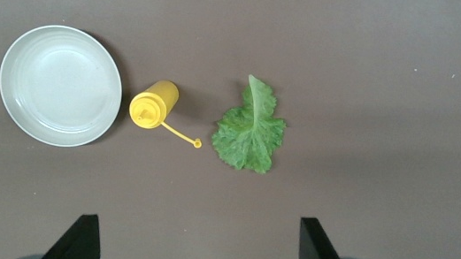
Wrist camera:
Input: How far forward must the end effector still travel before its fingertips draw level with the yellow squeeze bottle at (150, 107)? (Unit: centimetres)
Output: That'd be 26.6 cm.
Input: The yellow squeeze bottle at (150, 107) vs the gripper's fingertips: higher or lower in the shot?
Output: In the shot, the yellow squeeze bottle at (150, 107) appears higher than the gripper's fingertips.
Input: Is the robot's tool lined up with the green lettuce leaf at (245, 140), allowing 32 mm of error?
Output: No
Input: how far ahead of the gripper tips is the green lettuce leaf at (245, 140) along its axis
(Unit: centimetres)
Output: 40.4 cm.
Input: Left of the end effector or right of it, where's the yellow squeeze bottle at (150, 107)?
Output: Looks like left.
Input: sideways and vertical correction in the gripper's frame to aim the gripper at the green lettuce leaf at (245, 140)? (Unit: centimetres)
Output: Go 4.9 cm to the right and 5.5 cm down.
